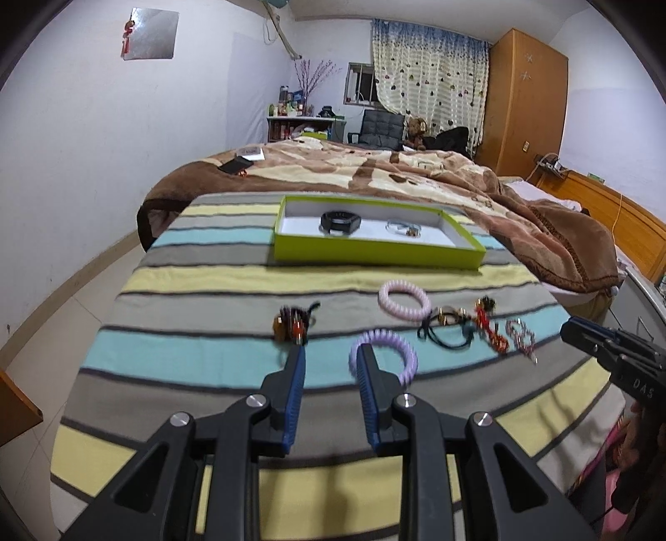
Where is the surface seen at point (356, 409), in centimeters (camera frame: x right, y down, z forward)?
(1.8, 8.1, 15.4)

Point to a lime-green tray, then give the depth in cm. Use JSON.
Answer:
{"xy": [376, 253], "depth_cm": 29.0}

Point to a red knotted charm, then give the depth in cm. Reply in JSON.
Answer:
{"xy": [485, 328], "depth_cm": 21.8}

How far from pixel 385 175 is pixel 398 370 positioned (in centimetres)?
91.8

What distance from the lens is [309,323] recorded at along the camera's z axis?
215 mm

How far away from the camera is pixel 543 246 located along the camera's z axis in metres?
0.599

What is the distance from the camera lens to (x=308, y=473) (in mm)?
116

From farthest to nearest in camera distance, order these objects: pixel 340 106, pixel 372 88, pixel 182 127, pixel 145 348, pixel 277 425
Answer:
pixel 340 106 > pixel 372 88 > pixel 182 127 > pixel 145 348 > pixel 277 425

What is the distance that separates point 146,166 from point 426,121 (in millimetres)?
2556

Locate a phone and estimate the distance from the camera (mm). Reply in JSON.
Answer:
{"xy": [236, 167], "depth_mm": 830}

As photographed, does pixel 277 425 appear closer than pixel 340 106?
Yes

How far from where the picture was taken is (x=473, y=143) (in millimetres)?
2038

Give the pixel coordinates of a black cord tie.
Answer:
(447, 328)

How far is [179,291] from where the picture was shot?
0.746ft

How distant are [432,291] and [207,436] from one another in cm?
26.0

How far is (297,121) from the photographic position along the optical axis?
232.1 cm

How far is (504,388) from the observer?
0.546 feet

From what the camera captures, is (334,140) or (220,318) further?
(334,140)

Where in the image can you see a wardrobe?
(524, 104)

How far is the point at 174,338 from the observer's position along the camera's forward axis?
0.593ft

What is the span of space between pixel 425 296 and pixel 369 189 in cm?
61.6

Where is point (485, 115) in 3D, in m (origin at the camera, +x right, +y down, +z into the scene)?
(1.574, -1.725, 1.791)

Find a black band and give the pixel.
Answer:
(339,222)
